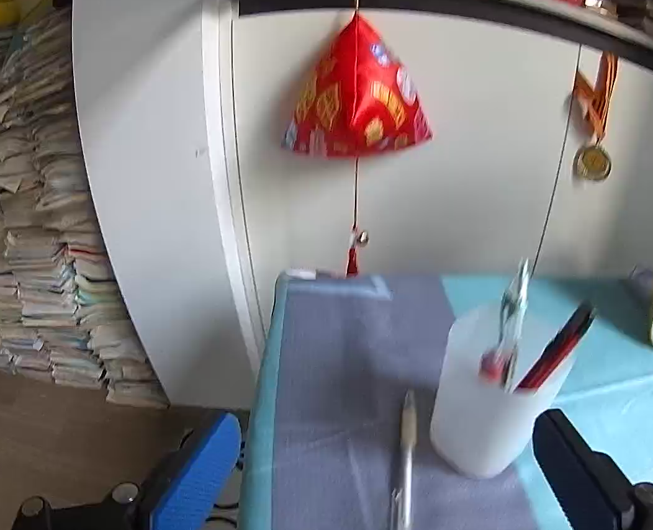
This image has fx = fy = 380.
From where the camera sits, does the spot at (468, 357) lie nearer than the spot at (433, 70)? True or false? True
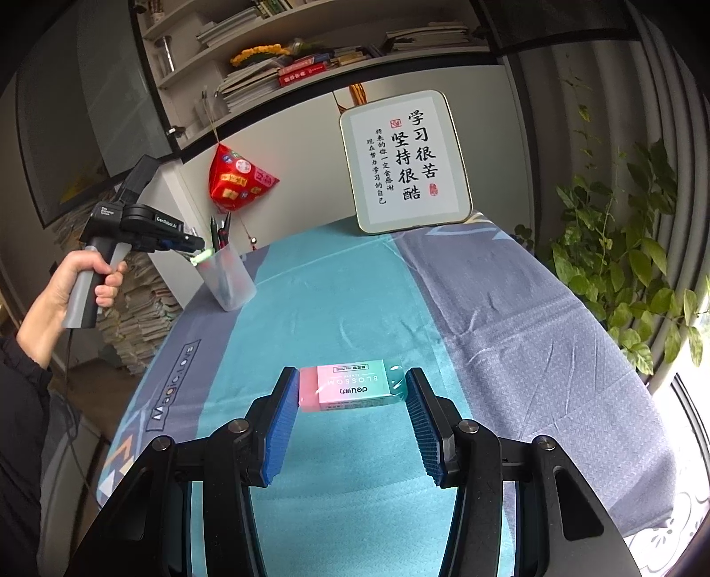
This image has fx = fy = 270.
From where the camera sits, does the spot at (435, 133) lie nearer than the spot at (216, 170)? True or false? True
